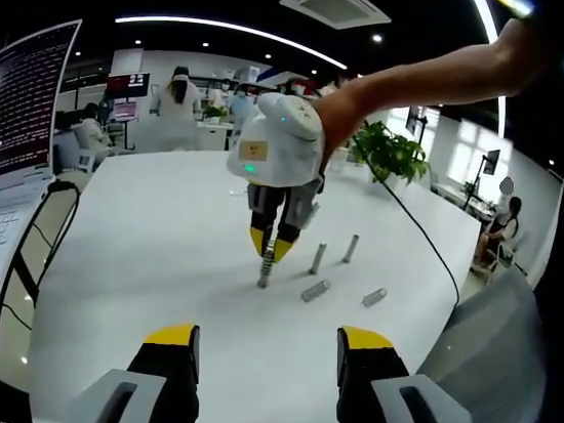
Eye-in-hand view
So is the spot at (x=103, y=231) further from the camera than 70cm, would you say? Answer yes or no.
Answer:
no
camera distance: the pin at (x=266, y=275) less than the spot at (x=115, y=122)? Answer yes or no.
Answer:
yes
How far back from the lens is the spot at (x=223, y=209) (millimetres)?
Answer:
That's 496mm.
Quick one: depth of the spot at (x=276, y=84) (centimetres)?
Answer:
536.1cm or so.
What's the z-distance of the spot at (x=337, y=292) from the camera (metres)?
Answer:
I'd say 0.318m.
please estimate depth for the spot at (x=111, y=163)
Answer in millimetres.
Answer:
Close to 700mm.
